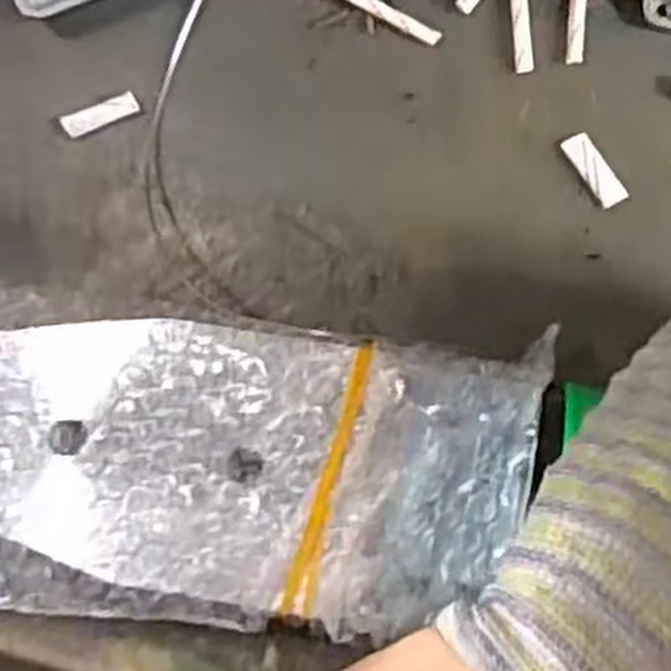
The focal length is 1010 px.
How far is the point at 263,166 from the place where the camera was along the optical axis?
0.951ft

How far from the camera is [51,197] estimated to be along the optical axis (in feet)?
0.98

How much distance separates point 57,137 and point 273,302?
0.08 m

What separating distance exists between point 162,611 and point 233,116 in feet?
0.44

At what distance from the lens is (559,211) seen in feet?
0.88

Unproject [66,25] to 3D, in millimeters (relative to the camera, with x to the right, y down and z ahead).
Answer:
(-76, -90, 303)

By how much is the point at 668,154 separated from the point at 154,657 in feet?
0.61

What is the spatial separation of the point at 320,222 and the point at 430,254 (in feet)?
0.11

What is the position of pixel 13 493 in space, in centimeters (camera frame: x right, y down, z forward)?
(-7.0, 3.4, 24.8)

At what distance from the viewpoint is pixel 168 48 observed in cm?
30.0

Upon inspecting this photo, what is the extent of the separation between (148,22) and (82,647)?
17.0 cm

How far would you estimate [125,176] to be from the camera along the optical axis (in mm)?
296

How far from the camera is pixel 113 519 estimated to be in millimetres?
243

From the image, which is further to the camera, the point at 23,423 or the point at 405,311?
the point at 405,311

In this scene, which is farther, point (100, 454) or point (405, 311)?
point (405, 311)

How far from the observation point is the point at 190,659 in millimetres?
279

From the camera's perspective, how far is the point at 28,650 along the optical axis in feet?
0.93

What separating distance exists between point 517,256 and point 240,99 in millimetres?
92

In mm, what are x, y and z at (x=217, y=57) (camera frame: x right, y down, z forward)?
(-33, -81, 297)

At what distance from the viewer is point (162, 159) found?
0.29 meters
